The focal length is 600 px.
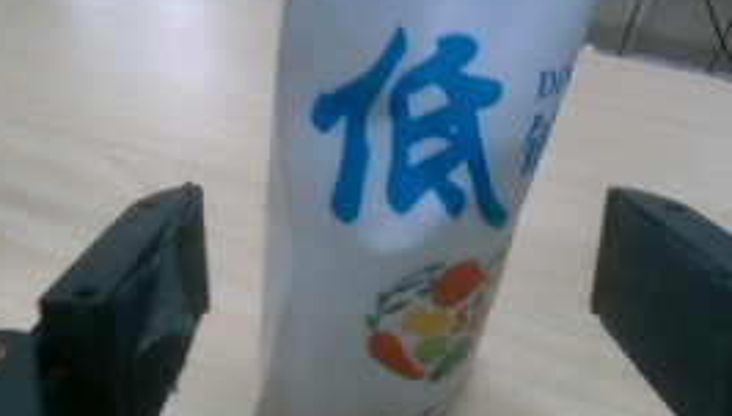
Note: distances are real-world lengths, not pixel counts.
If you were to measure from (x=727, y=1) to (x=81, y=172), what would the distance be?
5.397ft

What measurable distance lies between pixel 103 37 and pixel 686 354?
43.8 centimetres

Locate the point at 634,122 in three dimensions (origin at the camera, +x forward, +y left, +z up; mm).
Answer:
(402, -178, 57)

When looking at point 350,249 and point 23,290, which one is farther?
point 23,290

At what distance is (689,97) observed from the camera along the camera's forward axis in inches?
17.73

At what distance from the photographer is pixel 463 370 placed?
165 millimetres

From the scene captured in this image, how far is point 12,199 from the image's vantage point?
0.258 metres

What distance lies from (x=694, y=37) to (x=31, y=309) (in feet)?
5.599

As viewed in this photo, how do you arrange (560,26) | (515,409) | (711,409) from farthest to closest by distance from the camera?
(515,409) > (560,26) > (711,409)

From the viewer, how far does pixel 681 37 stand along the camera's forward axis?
154.7cm

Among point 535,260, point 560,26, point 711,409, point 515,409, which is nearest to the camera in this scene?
point 711,409

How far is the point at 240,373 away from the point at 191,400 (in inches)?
0.71

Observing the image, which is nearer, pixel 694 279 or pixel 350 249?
pixel 694 279

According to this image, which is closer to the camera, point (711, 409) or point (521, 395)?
point (711, 409)

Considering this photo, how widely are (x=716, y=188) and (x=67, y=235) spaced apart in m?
0.334

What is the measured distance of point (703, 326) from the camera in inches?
3.02

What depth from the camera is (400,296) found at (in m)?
0.126

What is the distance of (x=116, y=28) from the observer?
439mm

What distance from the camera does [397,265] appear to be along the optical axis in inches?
4.75

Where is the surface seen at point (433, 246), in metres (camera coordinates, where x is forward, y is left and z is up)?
(0.120, -0.013, -0.008)

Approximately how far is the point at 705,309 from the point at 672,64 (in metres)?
1.740

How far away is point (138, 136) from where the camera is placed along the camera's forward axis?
31.4 cm

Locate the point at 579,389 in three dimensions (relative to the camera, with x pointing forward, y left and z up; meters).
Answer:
(0.209, -0.073, -0.062)
